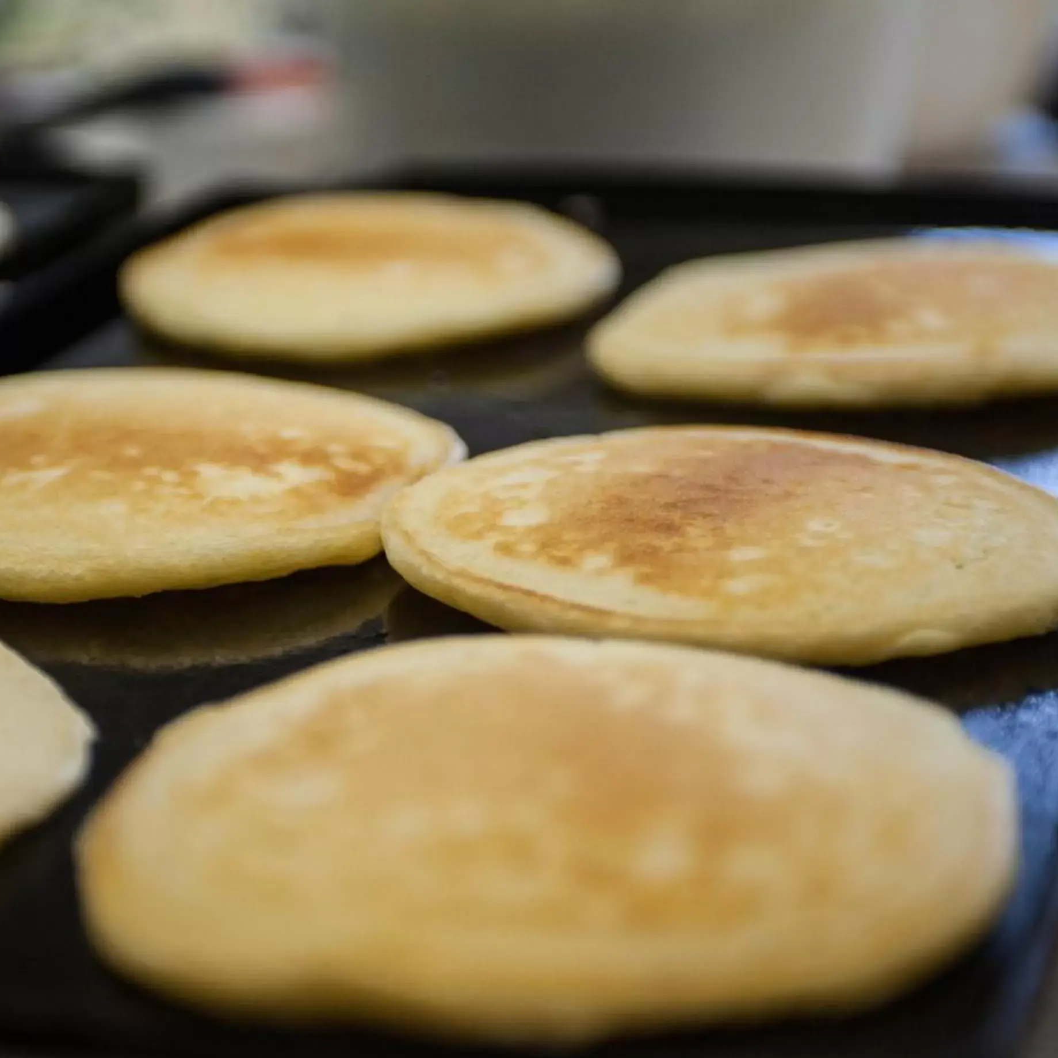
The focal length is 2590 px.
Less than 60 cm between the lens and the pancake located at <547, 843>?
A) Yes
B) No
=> A)
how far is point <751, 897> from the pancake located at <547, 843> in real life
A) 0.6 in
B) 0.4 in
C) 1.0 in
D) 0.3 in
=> C)
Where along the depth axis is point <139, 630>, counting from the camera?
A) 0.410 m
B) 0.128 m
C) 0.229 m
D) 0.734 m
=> A)
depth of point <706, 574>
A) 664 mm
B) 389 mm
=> B)
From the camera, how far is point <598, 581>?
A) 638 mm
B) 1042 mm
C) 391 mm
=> C)
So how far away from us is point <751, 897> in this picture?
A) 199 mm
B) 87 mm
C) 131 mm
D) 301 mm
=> D)
